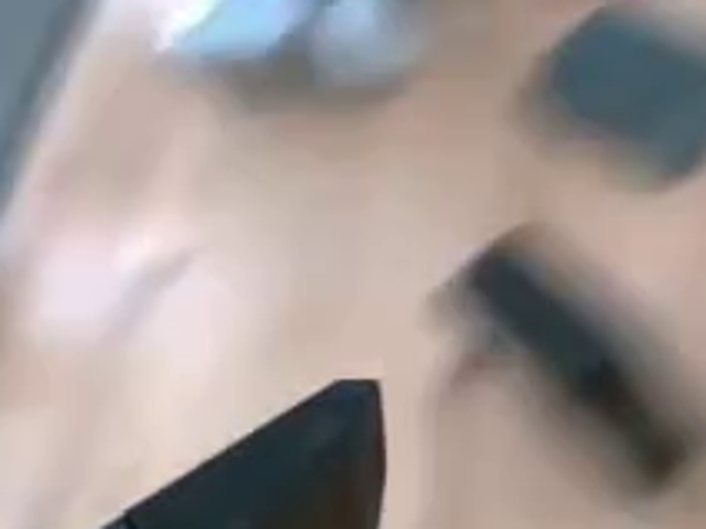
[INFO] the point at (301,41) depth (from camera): 495 mm.
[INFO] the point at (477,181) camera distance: 452 mm.
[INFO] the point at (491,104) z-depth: 470 mm.
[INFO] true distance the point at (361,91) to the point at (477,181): 85 mm.
